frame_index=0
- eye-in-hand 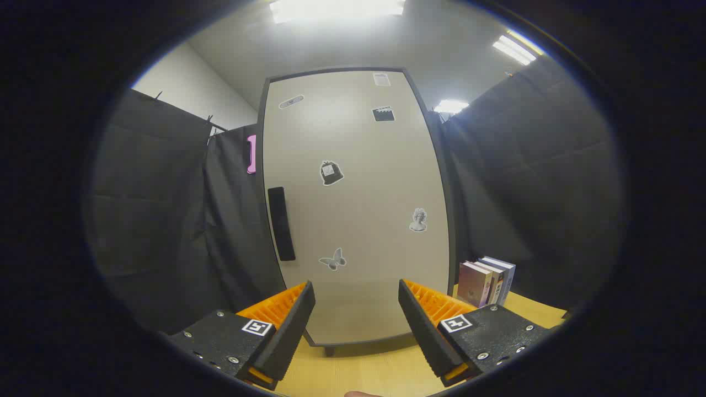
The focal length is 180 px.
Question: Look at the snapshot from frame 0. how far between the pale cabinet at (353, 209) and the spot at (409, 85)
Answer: 38.5 cm.

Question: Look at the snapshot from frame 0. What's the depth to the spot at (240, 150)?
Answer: 97.1 cm.

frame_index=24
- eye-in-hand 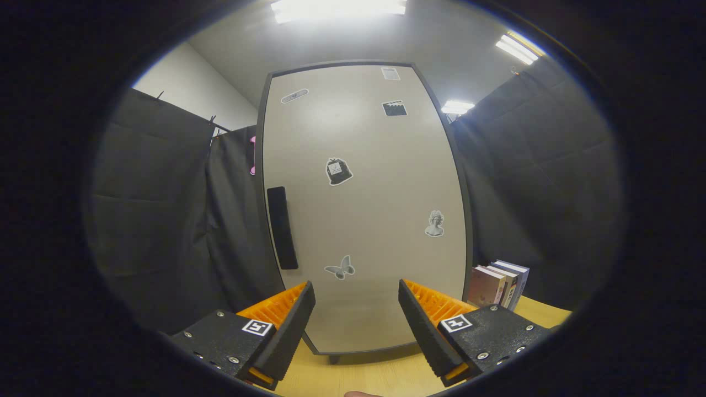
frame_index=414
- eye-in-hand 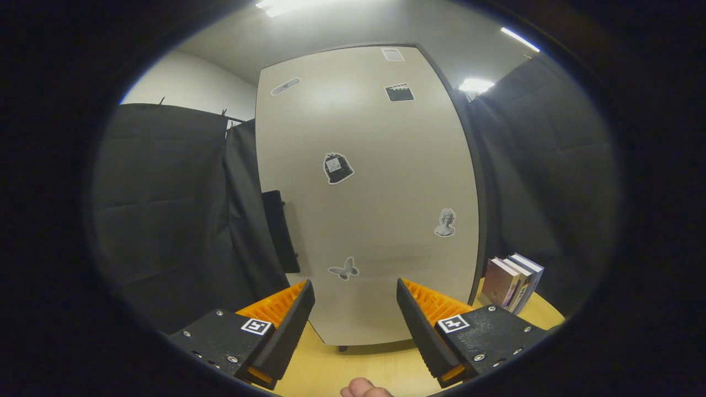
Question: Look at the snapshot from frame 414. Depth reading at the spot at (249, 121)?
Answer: 97.6 cm.

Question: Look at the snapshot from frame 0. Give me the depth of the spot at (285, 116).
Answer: 32.9 cm.

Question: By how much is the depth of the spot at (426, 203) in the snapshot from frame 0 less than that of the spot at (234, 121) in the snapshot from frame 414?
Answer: 65.1 cm.

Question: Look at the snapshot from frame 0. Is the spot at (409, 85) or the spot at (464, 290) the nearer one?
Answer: The spot at (409, 85).

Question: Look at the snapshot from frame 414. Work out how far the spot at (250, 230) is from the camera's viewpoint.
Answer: 91.9 cm.

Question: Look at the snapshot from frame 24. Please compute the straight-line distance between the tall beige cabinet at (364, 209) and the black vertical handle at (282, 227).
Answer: 13.8 cm.

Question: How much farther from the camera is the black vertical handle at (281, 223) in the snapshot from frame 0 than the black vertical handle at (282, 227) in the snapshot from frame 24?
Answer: 4.9 cm.

